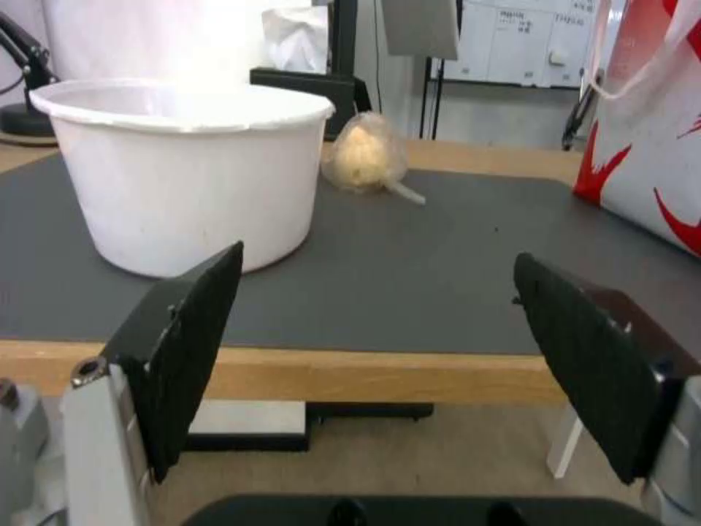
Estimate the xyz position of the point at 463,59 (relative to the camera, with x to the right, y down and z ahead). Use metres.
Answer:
(0.868, -1.174, 2.707)

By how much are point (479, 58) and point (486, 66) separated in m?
0.079

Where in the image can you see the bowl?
(182, 176)

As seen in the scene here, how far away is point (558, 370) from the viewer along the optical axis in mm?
102

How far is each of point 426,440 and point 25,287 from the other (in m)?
1.133

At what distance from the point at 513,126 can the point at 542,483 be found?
8.376ft

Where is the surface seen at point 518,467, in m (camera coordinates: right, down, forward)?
(0.539, 0.491, 1.127)

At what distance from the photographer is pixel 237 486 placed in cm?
102.5

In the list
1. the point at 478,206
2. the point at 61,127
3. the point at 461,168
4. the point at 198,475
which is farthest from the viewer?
the point at 198,475

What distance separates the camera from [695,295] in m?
0.317

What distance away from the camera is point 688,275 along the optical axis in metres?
0.349

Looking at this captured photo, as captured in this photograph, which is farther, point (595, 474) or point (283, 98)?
point (595, 474)

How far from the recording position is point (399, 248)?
0.359m

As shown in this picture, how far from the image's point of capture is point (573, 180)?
61.2 cm

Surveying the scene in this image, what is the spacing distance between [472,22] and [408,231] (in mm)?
2749

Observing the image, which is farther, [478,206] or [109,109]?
[478,206]

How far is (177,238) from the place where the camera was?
263 mm

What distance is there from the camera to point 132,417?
76 mm
